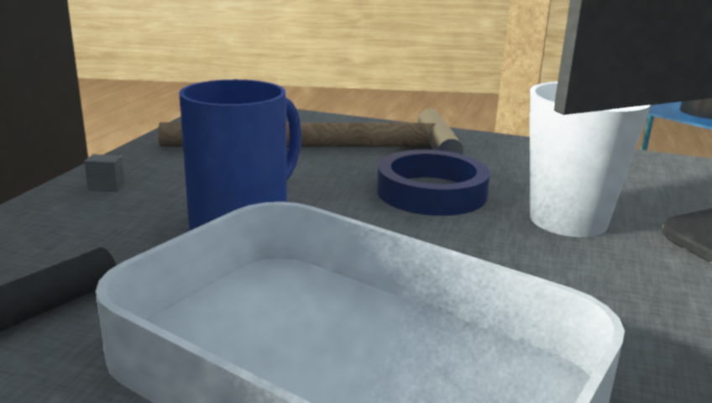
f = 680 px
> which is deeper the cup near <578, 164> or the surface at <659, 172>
The surface at <659, 172>.
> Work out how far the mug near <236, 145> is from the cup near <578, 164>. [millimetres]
251 millimeters.
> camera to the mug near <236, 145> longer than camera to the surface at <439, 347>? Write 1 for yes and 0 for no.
1
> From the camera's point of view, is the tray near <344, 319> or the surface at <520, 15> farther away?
The surface at <520, 15>.
